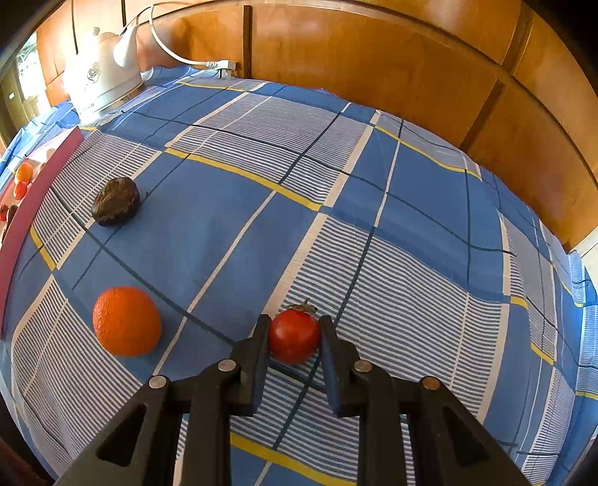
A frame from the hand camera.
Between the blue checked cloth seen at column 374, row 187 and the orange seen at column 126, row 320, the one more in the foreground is the orange.
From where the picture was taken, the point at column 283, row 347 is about 0.102 m away.
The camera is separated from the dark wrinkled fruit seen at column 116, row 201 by 0.128 m.
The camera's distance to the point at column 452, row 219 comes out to 0.176 m.
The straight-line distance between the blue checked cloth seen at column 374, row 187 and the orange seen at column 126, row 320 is 0.197 m.
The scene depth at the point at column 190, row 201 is 0.157 m.
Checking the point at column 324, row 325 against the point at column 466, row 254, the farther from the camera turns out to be the point at column 466, row 254.
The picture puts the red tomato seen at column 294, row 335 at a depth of 0.101 m.
